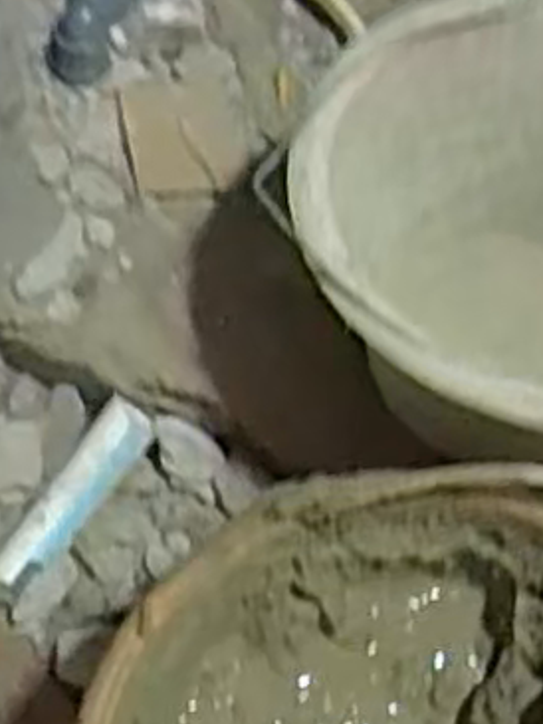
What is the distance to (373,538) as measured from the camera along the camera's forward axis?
2.084 ft

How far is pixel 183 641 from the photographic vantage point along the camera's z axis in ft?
2.015

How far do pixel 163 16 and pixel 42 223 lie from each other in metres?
0.155

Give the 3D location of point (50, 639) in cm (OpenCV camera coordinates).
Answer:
(-12.9, 16.2, 78.8)

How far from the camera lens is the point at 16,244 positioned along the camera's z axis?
2.558ft

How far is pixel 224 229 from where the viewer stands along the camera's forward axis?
80.5cm

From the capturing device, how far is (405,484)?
616 millimetres

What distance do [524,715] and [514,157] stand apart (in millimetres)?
312

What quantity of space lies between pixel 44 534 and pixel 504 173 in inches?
13.15

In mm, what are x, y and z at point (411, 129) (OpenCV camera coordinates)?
(73, -121, 732)

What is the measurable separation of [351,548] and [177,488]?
197mm

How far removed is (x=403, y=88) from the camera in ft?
2.309

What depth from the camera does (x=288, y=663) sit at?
2.099 ft

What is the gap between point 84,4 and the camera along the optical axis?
807mm

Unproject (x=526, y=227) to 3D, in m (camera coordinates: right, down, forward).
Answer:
(0.148, -0.078, 0.810)

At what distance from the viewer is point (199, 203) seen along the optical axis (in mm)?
829

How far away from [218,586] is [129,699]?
0.065m

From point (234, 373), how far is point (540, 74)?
0.251m
